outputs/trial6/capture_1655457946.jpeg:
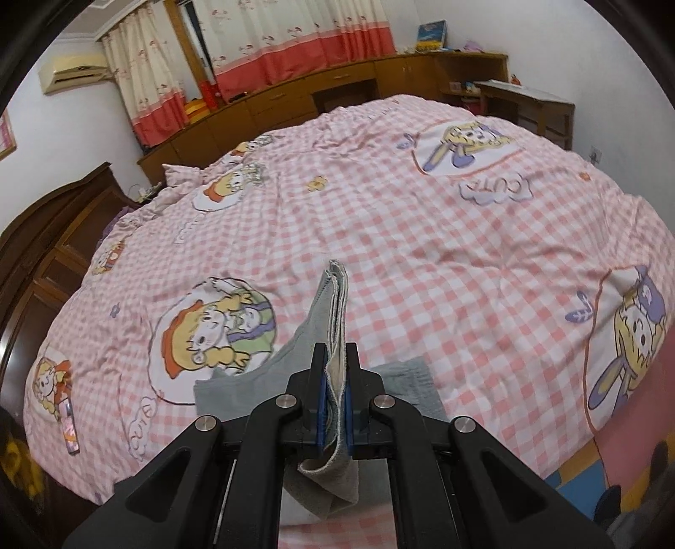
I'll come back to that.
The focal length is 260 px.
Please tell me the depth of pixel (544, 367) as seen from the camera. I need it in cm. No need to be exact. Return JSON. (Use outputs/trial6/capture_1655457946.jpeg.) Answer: {"answer_cm": 22}
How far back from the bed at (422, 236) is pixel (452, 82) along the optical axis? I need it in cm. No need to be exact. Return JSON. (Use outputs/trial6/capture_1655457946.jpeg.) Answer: {"answer_cm": 104}
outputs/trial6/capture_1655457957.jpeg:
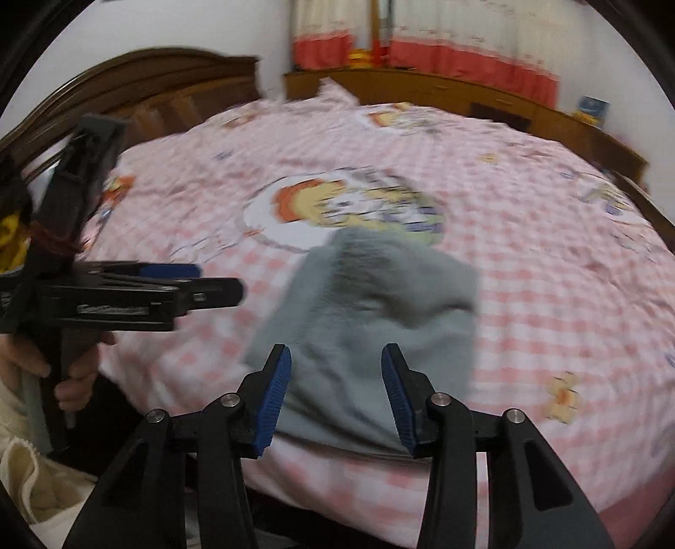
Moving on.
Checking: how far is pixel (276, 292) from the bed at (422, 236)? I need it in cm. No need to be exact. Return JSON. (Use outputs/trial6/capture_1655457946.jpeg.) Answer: {"answer_cm": 26}
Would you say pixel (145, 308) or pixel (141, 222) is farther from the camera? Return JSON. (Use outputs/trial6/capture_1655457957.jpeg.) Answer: {"answer": "pixel (141, 222)"}
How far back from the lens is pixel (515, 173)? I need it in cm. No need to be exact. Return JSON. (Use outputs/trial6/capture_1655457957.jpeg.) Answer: {"answer_cm": 47}
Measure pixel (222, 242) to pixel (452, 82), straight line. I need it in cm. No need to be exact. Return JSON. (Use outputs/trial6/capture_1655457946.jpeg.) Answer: {"answer_cm": 211}
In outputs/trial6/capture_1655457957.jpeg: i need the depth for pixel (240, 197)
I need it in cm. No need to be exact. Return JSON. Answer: {"answer_cm": 44}
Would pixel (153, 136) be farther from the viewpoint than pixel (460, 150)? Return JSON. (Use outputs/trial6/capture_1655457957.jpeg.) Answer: {"answer": true}
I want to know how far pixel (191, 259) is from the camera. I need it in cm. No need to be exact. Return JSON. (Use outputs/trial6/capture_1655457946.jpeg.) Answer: {"answer_cm": 57}
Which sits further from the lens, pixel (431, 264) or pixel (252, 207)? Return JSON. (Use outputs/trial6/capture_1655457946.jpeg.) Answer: {"answer": "pixel (252, 207)"}
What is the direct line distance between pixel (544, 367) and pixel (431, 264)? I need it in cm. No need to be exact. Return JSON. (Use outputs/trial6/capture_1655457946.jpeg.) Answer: {"answer_cm": 23}
